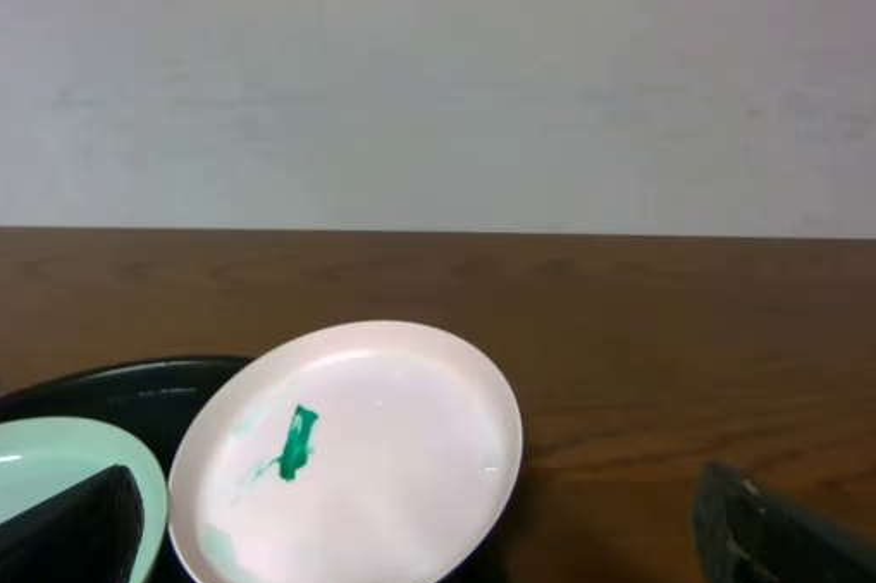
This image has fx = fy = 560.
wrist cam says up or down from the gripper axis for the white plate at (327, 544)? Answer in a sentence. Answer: Pointing the TCP at the white plate at (327, 544) means moving it in the image down.
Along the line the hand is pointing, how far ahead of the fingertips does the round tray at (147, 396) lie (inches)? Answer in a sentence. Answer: The remaining forward travel before the fingers are even with the round tray at (147, 396) is 9.2 inches.
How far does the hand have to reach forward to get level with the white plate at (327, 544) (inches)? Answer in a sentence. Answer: Ignoring sideways offset, the white plate at (327, 544) is ahead of the fingertips along the approach axis by 4.6 inches.
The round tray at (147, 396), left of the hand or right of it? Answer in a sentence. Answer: Measured against the claw, the round tray at (147, 396) lies left.
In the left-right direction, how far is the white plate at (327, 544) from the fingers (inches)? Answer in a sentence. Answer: The lateral move that lines the hand up with the white plate at (327, 544) is 1.4 inches to the left.
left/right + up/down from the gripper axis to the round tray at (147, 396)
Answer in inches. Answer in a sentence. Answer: The alignment correction needed for the round tray at (147, 396) in the gripper's own frame is 6.7 inches to the left and 5.2 inches down.
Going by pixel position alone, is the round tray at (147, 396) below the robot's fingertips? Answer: No.
